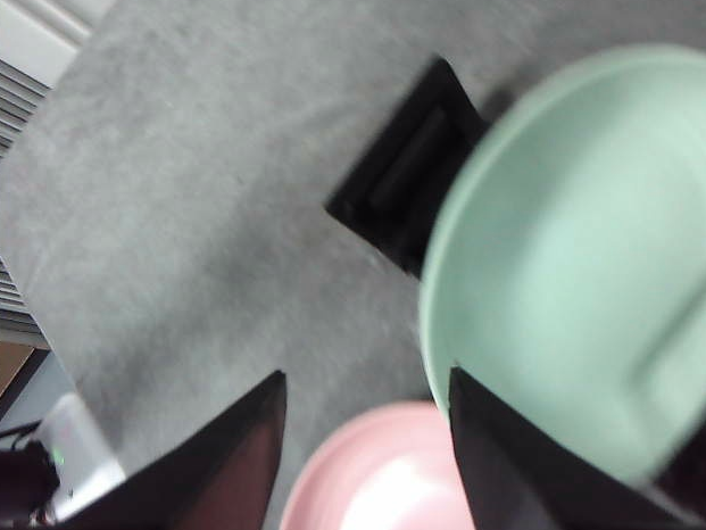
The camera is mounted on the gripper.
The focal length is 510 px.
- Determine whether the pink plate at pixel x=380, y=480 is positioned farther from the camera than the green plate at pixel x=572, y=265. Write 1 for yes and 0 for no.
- 1
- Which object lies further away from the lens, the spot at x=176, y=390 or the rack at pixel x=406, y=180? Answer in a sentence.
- The spot at x=176, y=390, it's more distant.
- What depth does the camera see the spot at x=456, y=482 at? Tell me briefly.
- Estimated at 313 millimetres.
